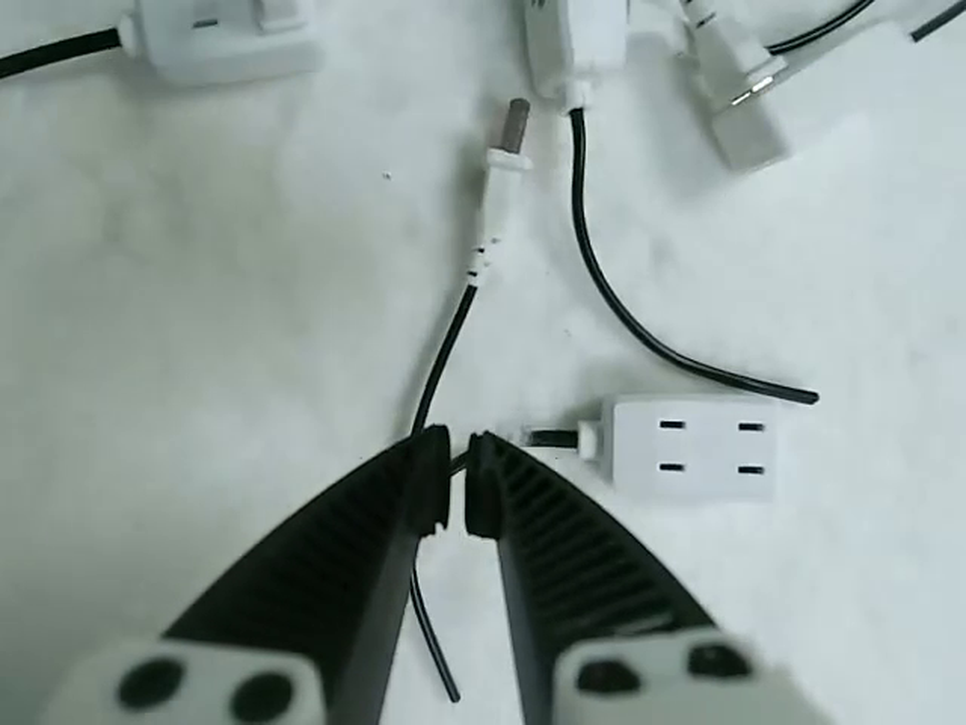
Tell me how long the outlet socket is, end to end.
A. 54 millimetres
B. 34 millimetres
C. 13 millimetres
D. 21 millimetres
A. 54 millimetres
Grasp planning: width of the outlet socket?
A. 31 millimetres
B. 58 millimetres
A. 31 millimetres
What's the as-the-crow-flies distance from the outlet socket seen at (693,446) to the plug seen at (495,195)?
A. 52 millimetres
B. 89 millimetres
B. 89 millimetres
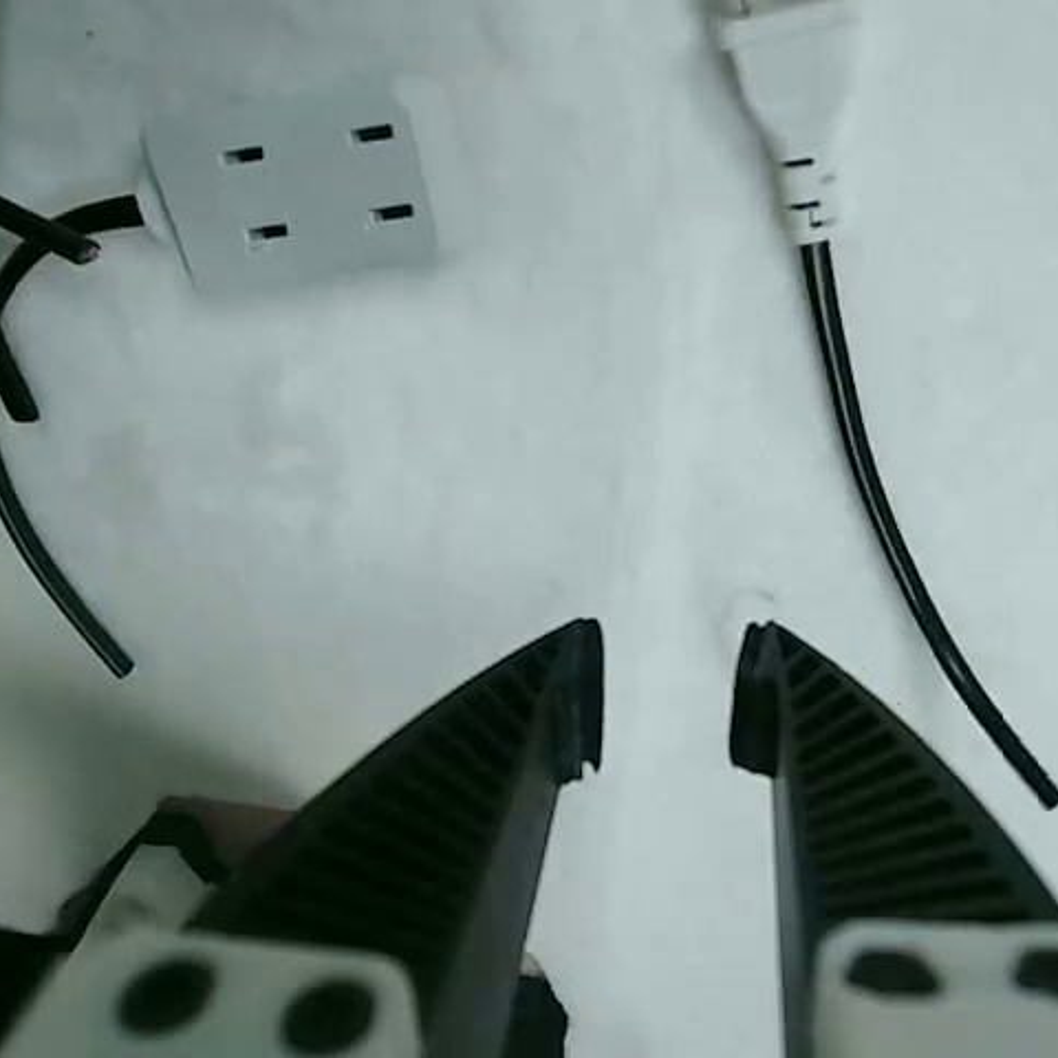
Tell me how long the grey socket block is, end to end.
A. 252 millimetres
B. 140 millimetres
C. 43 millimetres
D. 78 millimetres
C. 43 millimetres
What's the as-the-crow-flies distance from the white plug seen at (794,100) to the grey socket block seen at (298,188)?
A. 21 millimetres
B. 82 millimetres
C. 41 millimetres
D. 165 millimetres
B. 82 millimetres
